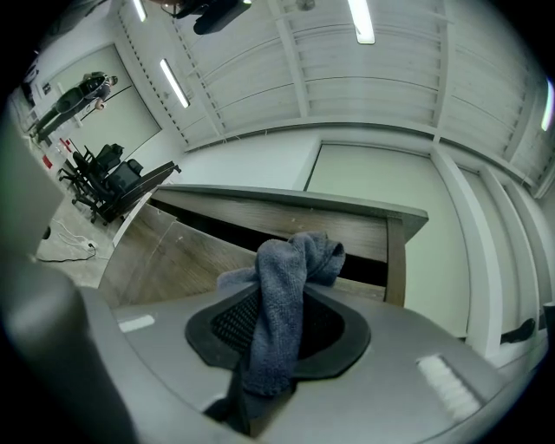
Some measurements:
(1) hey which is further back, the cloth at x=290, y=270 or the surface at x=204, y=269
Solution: The surface at x=204, y=269 is more distant.
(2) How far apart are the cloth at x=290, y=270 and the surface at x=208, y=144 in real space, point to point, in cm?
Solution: About 360.5 centimetres.
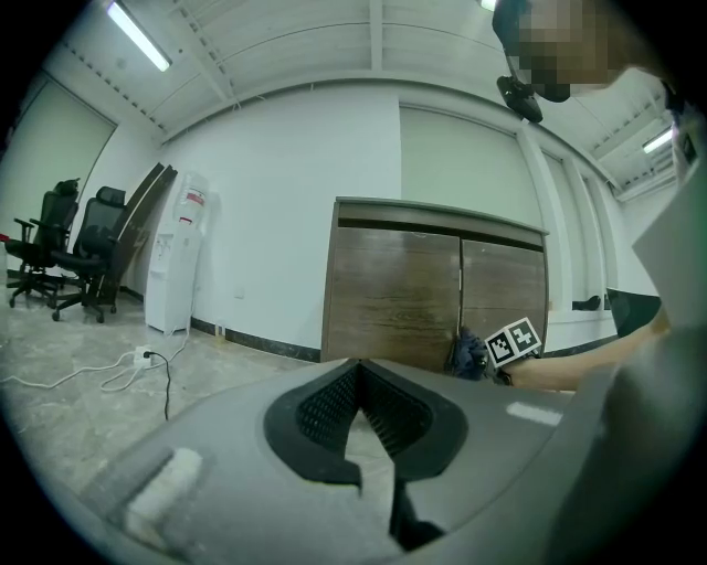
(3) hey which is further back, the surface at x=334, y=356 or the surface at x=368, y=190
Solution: The surface at x=368, y=190 is more distant.
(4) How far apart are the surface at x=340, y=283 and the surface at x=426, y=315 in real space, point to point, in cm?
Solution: About 24.9 centimetres.
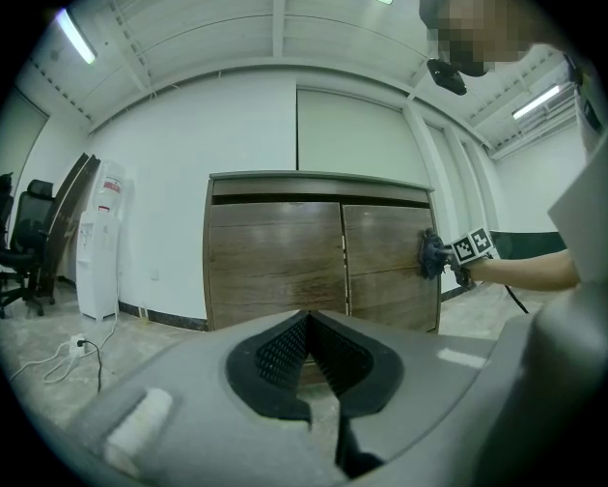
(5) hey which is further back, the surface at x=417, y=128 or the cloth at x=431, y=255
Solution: The surface at x=417, y=128 is more distant.
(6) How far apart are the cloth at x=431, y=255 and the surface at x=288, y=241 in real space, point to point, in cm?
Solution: About 45.4 centimetres.
